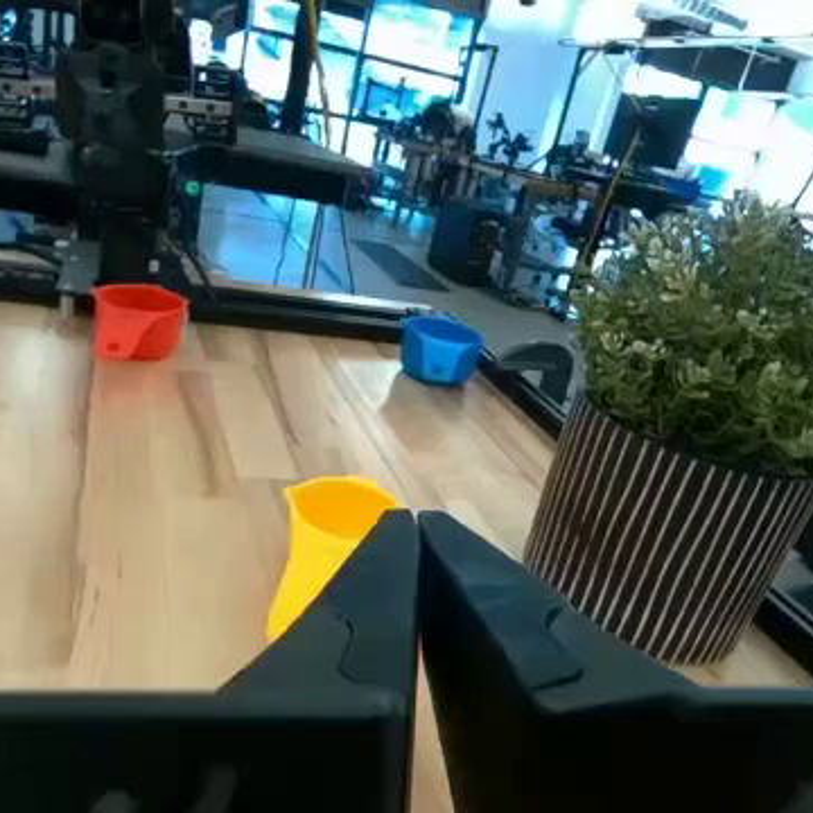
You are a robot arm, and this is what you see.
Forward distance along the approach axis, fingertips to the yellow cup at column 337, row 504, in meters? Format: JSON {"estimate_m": 0.28}
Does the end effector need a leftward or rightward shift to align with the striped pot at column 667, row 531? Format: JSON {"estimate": "right"}
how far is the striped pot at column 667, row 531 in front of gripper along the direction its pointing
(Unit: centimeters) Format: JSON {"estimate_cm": 22}
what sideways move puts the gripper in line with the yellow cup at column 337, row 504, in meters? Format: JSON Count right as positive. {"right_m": -0.02}
